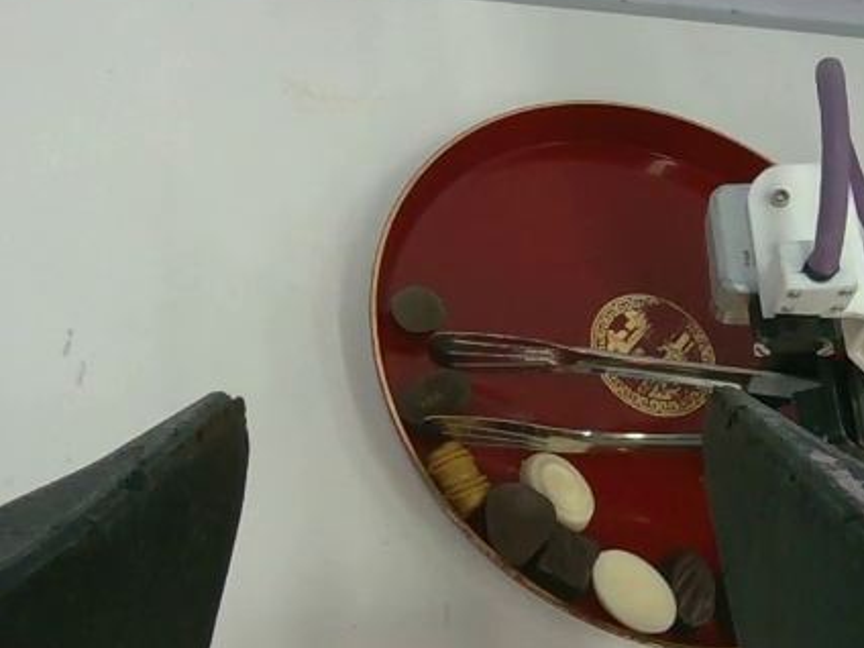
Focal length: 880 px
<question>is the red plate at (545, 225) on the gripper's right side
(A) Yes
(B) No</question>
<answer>(A) Yes</answer>
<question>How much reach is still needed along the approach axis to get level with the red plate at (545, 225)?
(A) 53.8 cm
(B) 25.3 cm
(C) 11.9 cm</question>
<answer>(B) 25.3 cm</answer>
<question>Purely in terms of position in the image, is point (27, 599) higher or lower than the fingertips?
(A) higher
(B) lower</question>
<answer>(B) lower</answer>
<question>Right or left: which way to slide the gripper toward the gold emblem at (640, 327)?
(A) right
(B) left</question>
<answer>(A) right</answer>
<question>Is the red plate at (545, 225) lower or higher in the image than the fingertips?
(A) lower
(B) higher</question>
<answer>(B) higher</answer>
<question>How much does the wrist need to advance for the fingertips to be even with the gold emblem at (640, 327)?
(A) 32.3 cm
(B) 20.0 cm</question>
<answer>(B) 20.0 cm</answer>
